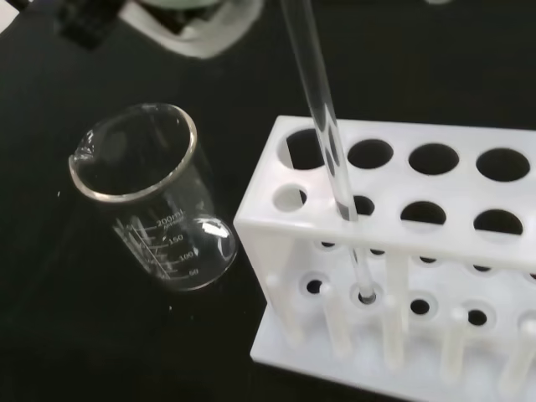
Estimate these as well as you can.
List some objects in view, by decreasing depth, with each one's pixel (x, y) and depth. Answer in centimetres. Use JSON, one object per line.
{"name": "clear glass beaker", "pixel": [145, 166], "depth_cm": 30.2}
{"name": "white test tube rack", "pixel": [430, 296], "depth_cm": 28.0}

